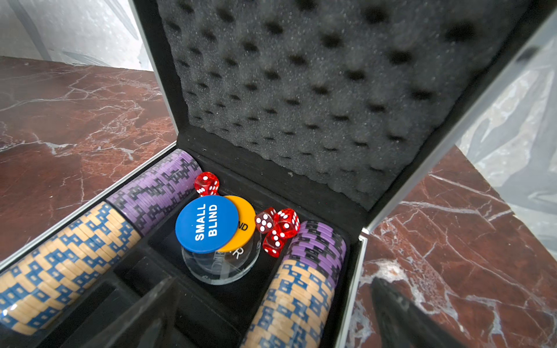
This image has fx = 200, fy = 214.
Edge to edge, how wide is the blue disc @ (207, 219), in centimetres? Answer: 4.8
